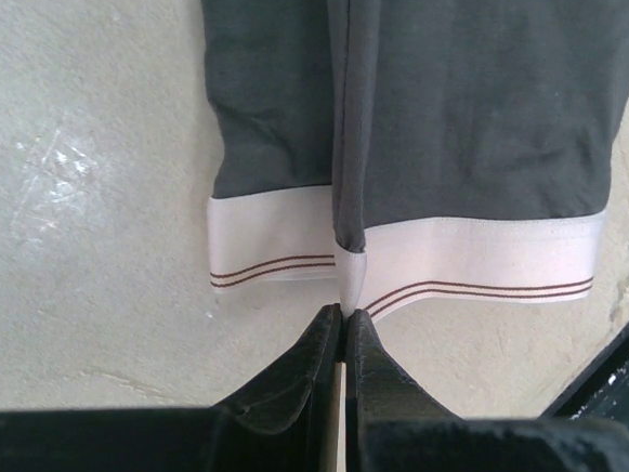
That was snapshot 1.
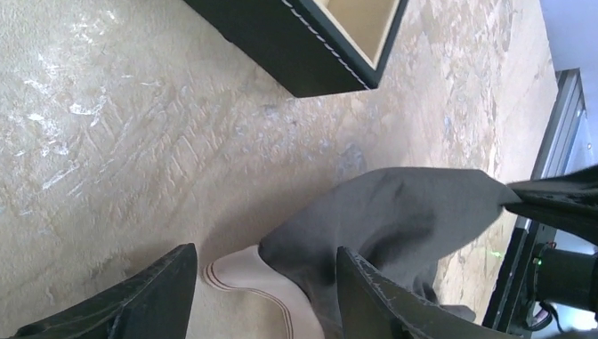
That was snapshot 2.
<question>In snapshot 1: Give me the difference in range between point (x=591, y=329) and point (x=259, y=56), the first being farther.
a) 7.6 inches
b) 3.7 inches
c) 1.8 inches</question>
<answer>b</answer>
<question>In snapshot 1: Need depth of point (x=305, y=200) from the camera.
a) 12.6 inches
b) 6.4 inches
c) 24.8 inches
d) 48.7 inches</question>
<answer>b</answer>
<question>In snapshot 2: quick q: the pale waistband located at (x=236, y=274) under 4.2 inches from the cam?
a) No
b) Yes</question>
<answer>a</answer>
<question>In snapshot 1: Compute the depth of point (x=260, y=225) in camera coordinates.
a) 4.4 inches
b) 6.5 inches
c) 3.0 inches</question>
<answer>b</answer>
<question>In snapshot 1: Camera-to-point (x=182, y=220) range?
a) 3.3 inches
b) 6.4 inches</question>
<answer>b</answer>
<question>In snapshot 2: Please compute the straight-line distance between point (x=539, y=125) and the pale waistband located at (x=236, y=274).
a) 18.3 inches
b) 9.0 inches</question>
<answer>a</answer>
